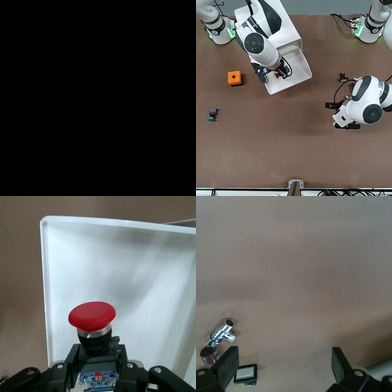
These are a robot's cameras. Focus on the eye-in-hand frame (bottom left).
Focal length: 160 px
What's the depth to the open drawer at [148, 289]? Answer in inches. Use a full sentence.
Relative to the camera, the open drawer at [148, 289] sits at a depth of 8.2 inches.

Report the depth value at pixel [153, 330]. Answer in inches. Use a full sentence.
Relative to the camera, pixel [153, 330] sits at a depth of 9.2 inches.

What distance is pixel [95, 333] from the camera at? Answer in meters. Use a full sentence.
Pixel [95, 333] sits 0.129 meters from the camera.

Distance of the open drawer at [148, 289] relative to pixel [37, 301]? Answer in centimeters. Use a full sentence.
distance from pixel [37, 301] to the open drawer at [148, 289] is roughly 25.8 centimeters

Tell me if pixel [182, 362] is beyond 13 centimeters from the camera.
Yes

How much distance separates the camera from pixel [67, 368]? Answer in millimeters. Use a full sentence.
Pixel [67, 368] appears at a camera distance of 116 millimeters.

